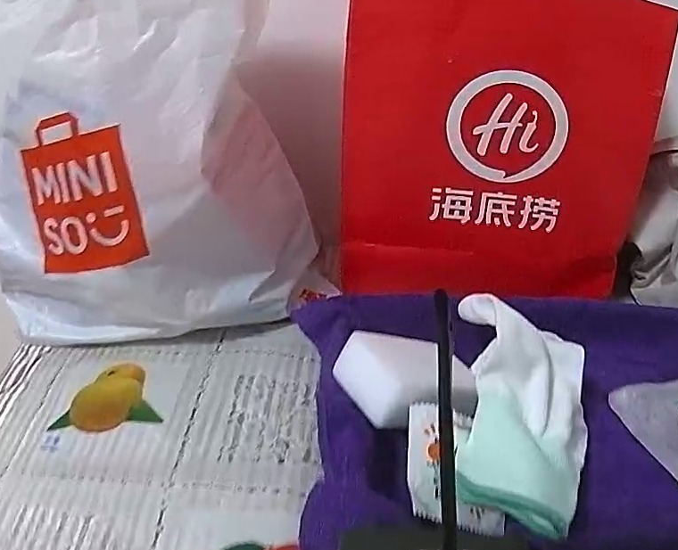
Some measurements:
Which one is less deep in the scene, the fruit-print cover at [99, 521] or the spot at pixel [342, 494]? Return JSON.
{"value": "spot at pixel [342, 494]"}
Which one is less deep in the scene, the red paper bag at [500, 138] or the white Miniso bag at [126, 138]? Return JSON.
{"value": "white Miniso bag"}
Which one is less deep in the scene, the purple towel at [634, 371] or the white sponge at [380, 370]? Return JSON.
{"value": "white sponge"}
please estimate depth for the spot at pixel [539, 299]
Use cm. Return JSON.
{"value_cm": 39.0}
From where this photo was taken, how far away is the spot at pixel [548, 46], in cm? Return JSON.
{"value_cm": 33.3}
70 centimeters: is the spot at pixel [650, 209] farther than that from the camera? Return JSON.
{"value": false}
